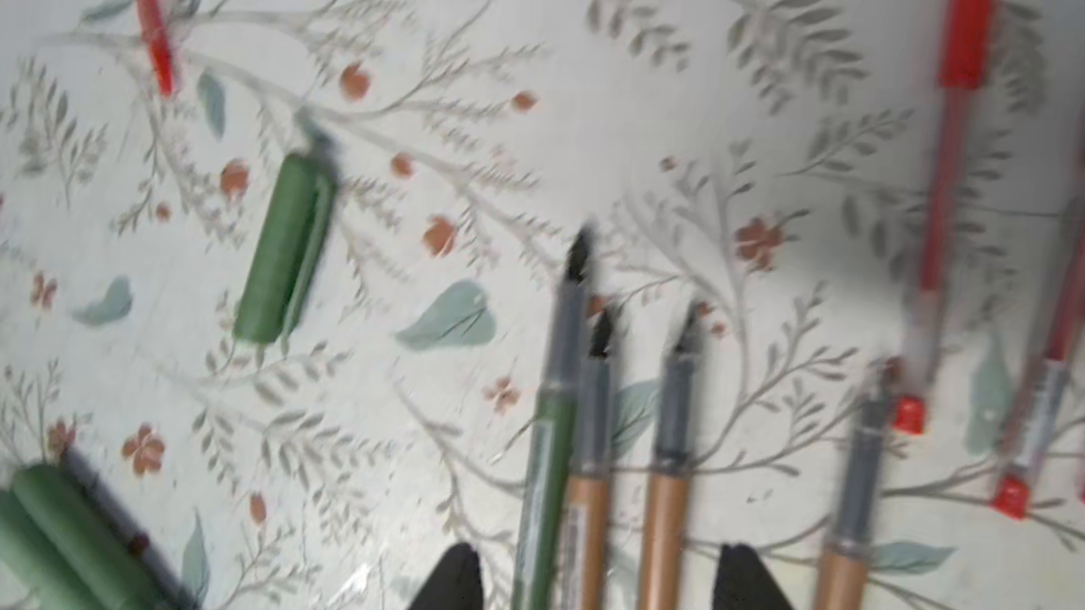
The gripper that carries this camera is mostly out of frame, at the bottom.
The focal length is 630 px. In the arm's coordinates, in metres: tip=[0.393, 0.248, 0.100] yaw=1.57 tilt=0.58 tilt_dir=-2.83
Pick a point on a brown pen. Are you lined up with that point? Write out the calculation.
Brown pen: at (669, 474)
Spot straight below the gripper: (669, 448)
Gap right in the picture ~ 0.000 m
Gap up in the picture ~ -0.006 m
Picture right, in the arm's axes = (cos(yaw), sin(yaw)) = (cos(1.57), sin(1.57)) = (0.001, 1.000)
Picture up, in the arm's axes = (-sin(yaw), cos(yaw)) = (-1.000, 0.001)
Move = gap right * picture right + gap up * picture up = 0.000 * (0.001, 1.000) + (-0.006) * (-1.000, 0.001) = (0.006, 0.000) m
Goal = tip + move = (0.393, 0.248) + (0.006, 0.000) = (0.399, 0.248) m
Length of the move = sqrt(0.006**2 + 0.000**2) = 0.006 m
Lined up (within 0.02 m)? 0.006 < 0.02, so yes
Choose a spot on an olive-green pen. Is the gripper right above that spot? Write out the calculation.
Olive-green pen: at (556, 400)
Spot straight below the gripper: (669, 448)
Gap right in the picture ~ -0.031 m
Gap up in the picture ~ 0.012 m
Picture right, in the arm's axes = (cos(yaw), sin(yaw)) = (cos(1.57), sin(1.57)) = (0.001, 1.000)
Picture up, in the arm's axes = (-sin(yaw), cos(yaw)) = (-1.000, 0.001)
Move = gap right * picture right + gap up * picture up = -0.031 * (0.001, 1.000) + 0.012 * (-1.000, 0.001) = (-0.012, -0.031) m
Goal = tip + move = (0.393, 0.248) + (-0.012, -0.031) = (0.381, 0.217) m
Length of the move = sqrt((-0.012)**2 + (-0.031)**2) = 0.033 m
Lined up (within 0.02 m)? 0.033 >= 0.02, so no
